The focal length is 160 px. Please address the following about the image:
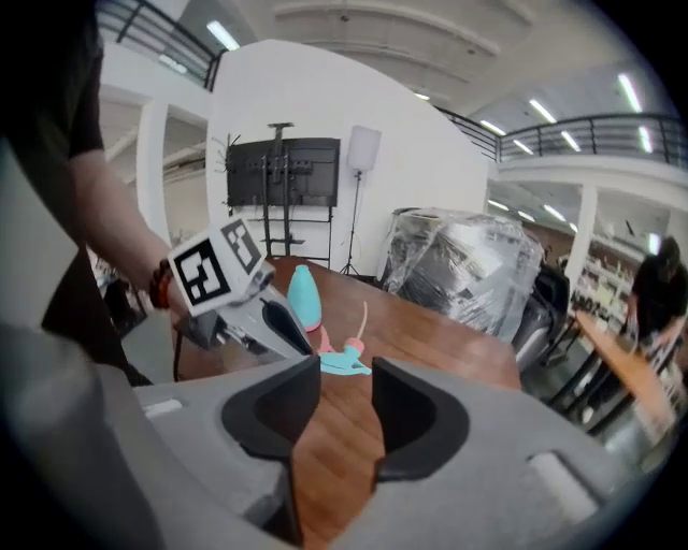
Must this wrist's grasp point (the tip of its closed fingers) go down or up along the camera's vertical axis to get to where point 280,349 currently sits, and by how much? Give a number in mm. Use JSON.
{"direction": "down", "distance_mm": 24}

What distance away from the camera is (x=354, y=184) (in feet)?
5.031

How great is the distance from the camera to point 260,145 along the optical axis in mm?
1184

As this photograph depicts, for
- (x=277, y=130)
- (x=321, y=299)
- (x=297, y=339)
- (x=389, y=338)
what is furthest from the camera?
(x=277, y=130)

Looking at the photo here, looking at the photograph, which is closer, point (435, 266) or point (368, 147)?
point (435, 266)

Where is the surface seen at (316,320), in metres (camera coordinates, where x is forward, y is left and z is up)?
(0.353, 0.065, -0.099)

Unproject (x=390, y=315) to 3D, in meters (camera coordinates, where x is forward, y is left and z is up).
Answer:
(0.435, -0.125, -0.108)

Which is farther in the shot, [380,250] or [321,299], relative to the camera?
[380,250]

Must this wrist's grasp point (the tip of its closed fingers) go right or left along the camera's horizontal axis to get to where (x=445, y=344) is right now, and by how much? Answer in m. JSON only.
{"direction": "right", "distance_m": 0.248}

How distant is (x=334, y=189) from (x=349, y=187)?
204mm

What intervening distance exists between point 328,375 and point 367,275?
1755 millimetres

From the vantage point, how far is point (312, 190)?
140.5 centimetres

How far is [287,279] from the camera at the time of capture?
1.865ft

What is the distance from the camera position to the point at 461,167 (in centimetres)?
153.6

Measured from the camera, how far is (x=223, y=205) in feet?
5.617

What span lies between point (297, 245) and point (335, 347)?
1.591m

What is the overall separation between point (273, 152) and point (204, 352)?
5.400 feet

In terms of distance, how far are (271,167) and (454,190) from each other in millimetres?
2039

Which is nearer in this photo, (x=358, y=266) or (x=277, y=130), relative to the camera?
(x=277, y=130)

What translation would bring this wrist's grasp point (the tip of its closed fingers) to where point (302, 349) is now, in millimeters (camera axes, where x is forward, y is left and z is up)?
(101, 52, -47)

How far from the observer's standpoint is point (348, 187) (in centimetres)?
154.2

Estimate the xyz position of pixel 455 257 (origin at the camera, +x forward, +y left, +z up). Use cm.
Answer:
(50.0, -37.9, 6.6)

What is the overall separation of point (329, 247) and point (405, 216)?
3.815 ft

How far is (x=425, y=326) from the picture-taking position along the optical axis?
1.315 ft

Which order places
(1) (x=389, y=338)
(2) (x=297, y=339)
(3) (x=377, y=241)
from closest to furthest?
1. (2) (x=297, y=339)
2. (1) (x=389, y=338)
3. (3) (x=377, y=241)

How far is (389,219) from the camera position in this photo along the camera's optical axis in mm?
1713

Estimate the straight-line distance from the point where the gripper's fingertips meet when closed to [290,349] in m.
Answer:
0.087
